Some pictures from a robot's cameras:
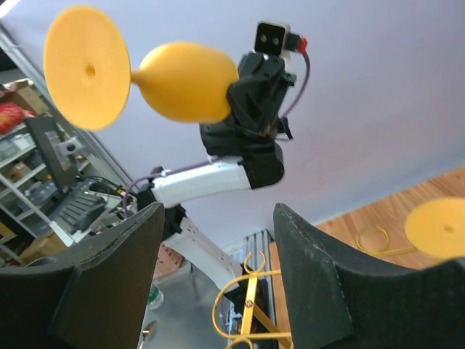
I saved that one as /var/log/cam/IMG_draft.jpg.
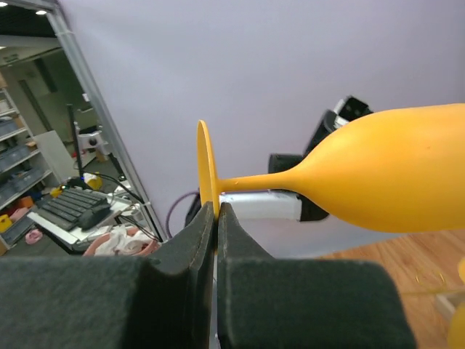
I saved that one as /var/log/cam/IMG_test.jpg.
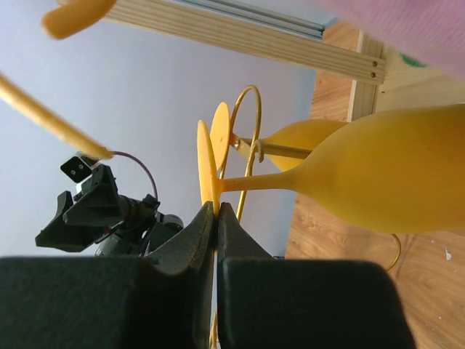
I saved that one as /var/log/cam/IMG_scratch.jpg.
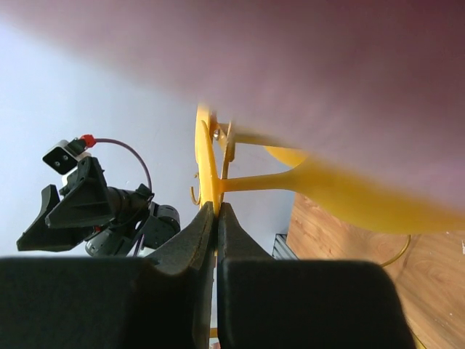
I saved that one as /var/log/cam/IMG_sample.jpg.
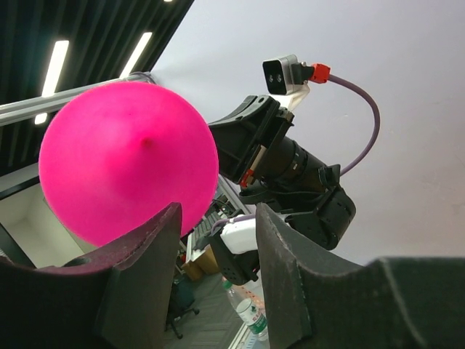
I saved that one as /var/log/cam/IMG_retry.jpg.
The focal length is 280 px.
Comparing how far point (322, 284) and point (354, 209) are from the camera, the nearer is point (322, 284).
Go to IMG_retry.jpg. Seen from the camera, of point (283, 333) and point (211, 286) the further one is point (211, 286).
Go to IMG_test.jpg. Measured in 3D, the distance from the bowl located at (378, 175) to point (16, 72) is 570cm.
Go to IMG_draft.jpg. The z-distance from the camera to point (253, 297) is 35cm.
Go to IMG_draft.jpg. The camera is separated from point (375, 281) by 5cm.
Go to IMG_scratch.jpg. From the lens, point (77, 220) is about 36cm away.
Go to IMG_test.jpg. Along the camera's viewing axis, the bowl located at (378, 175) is 12cm out.
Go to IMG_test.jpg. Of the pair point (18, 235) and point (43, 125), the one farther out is point (43, 125).
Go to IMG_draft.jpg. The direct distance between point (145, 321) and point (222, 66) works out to 93cm.
